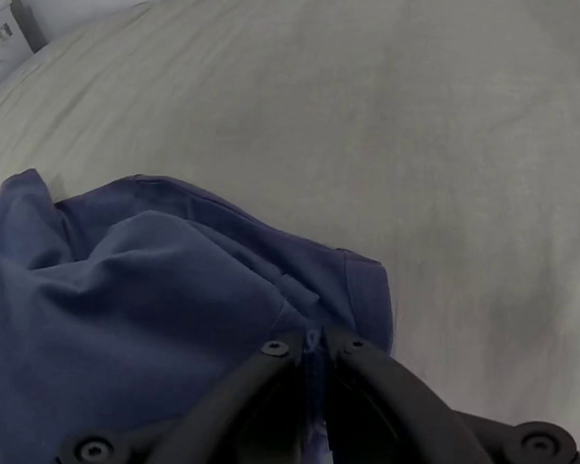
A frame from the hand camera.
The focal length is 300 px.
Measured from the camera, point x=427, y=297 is 122 mm away.
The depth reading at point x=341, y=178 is 163 mm.
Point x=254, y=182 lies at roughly 175 mm from the camera.
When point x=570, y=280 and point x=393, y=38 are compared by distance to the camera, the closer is point x=570, y=280.
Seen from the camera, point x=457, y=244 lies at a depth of 129 mm.
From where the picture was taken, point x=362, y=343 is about 89 mm away.
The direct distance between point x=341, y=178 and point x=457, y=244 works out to 71 mm.
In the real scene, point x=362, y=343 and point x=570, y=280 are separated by 113 mm, point to point.
